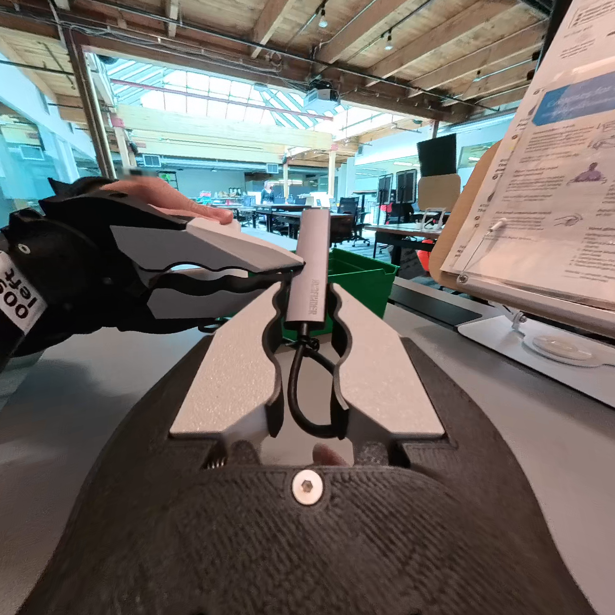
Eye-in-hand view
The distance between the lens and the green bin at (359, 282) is forty centimetres.
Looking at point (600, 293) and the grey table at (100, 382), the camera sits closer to point (600, 293).
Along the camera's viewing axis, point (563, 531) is seventeen centimetres out.
